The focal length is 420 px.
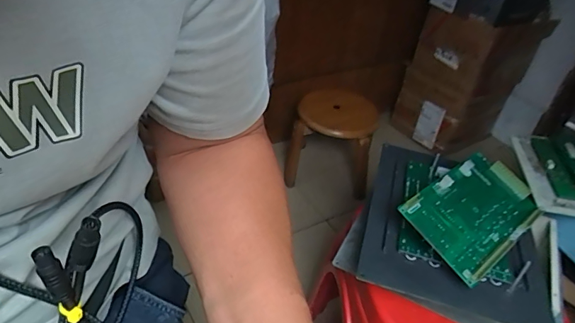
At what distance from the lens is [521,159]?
70.6 centimetres

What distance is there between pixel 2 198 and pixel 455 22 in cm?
132.2

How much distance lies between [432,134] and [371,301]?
1.10m

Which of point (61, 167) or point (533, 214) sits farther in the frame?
point (533, 214)

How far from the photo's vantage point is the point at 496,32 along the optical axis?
1.19 m

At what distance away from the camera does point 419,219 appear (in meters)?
0.50

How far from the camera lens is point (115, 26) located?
0.603ft

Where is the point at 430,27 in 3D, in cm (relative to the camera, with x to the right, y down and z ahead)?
(47.8, -44.5, 138.5)

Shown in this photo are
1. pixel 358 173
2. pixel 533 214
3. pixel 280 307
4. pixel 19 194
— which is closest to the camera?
pixel 19 194

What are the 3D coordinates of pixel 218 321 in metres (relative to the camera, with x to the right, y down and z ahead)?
(-0.043, 0.100, 0.261)

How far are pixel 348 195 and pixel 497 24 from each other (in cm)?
66.7

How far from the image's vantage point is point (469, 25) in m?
1.24

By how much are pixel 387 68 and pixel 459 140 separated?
1.205ft

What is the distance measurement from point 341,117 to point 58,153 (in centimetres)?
110.4

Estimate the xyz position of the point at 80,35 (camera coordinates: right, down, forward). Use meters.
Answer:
(-0.087, -0.053, 0.175)

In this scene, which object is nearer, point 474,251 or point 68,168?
point 68,168

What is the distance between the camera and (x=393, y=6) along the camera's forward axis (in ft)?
4.61

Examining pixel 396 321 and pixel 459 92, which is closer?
pixel 396 321

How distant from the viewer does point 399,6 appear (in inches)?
55.11

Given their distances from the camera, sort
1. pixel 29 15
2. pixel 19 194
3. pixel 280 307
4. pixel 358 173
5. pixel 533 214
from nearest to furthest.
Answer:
pixel 29 15 → pixel 19 194 → pixel 280 307 → pixel 533 214 → pixel 358 173

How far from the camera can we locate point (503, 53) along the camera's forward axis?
1.24 meters

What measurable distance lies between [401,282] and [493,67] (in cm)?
104.8

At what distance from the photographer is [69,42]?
0.570 ft
